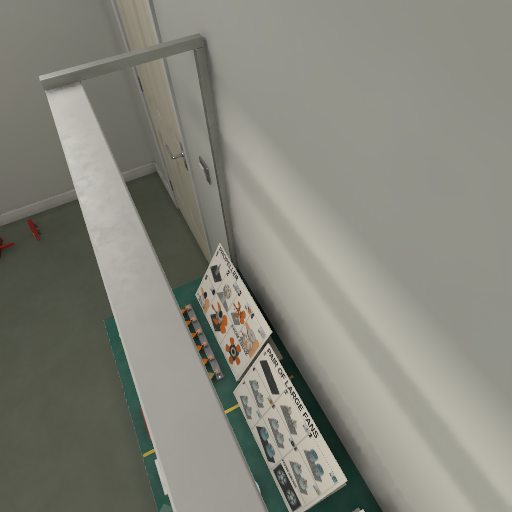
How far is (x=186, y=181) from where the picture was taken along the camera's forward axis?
2.151 metres

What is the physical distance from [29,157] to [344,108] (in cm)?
293.7

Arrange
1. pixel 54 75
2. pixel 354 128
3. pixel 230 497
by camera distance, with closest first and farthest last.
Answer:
pixel 230 497, pixel 354 128, pixel 54 75

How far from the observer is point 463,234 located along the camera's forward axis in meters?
0.415

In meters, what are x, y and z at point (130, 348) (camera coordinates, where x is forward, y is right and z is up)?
(0.454, -0.151, -0.111)

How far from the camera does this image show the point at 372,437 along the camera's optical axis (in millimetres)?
959

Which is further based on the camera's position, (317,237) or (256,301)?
(256,301)

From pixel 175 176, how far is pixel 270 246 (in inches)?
62.58

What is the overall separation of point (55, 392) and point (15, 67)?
201.0 centimetres

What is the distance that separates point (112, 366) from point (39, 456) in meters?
0.560

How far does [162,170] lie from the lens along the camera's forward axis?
120.22 inches

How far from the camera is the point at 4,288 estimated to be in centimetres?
267.3

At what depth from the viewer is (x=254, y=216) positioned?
114.2cm

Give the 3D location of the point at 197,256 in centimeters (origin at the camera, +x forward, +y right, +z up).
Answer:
(275.5, -42.7, -0.4)

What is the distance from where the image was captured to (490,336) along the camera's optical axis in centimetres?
44.0

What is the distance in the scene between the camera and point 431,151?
41.0 centimetres

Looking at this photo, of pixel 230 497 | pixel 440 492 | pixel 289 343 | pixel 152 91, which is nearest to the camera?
pixel 230 497

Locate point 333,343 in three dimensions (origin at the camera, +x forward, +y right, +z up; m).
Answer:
(0.946, 0.194, -0.220)

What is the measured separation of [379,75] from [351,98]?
0.065 m

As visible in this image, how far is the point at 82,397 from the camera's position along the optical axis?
217.6cm

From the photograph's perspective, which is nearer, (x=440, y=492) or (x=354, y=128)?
(x=354, y=128)

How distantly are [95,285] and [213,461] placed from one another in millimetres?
2517
